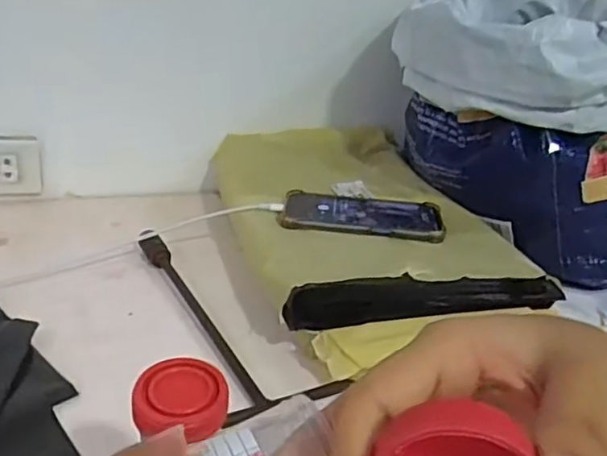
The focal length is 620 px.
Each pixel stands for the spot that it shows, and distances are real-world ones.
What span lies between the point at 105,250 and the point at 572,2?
63.8 centimetres

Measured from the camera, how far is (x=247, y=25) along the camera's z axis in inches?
30.96

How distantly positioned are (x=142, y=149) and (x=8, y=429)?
45.3 cm

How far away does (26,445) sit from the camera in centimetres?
41.7

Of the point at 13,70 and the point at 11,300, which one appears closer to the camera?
the point at 11,300

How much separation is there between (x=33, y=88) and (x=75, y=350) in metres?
0.386

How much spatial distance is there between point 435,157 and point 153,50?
0.375 meters

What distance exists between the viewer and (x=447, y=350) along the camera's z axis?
0.633 feet

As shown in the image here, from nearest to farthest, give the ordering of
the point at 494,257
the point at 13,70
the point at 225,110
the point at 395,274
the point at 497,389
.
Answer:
the point at 497,389, the point at 395,274, the point at 494,257, the point at 13,70, the point at 225,110

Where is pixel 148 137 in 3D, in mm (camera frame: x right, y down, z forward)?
(-203, -118, 807)

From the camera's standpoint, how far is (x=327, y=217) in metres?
0.634

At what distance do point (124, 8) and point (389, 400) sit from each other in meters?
0.695

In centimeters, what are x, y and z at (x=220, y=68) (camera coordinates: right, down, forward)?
(-10.7, -20.6, 80.0)

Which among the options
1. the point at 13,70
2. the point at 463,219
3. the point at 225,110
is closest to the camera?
the point at 463,219

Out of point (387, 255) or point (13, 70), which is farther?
point (13, 70)

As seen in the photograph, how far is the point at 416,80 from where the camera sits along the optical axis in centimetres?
69.4

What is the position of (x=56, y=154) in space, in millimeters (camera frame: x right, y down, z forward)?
(-312, -93, 780)

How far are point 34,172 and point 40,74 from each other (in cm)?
12.0

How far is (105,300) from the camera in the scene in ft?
1.953

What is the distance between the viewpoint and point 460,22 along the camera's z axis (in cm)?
60.0

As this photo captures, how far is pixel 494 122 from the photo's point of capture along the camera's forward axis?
0.638 m

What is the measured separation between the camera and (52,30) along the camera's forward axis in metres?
0.742
